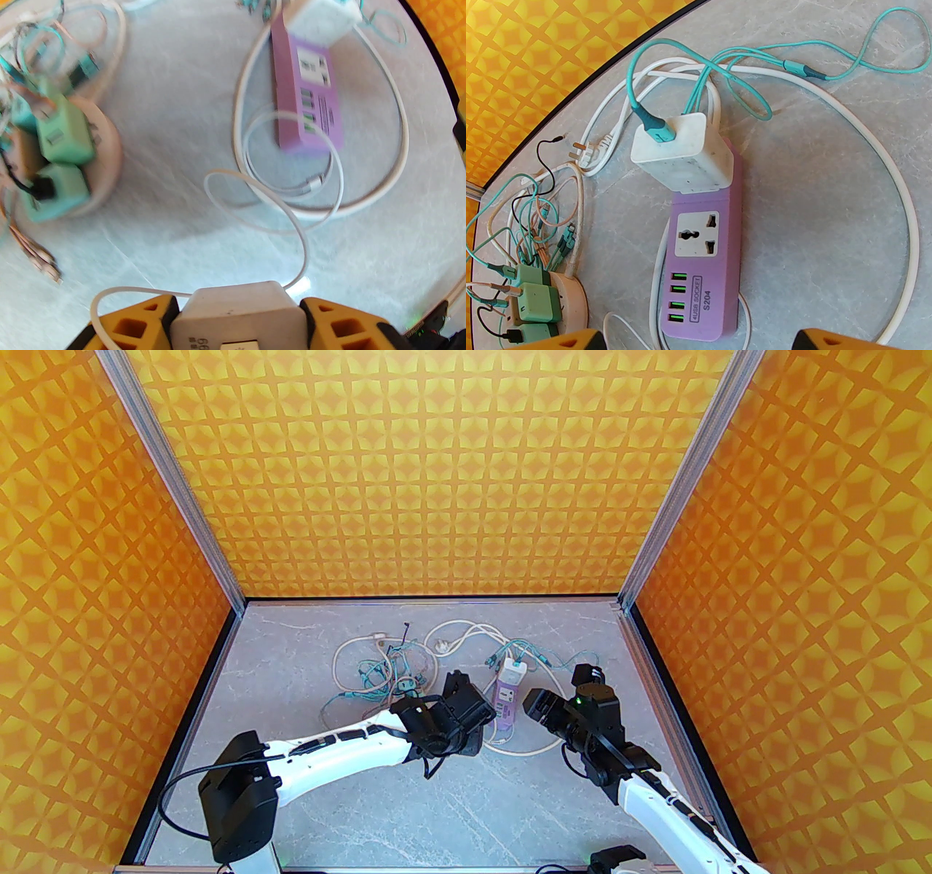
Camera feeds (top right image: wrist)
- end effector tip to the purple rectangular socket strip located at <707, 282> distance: 115 millimeters
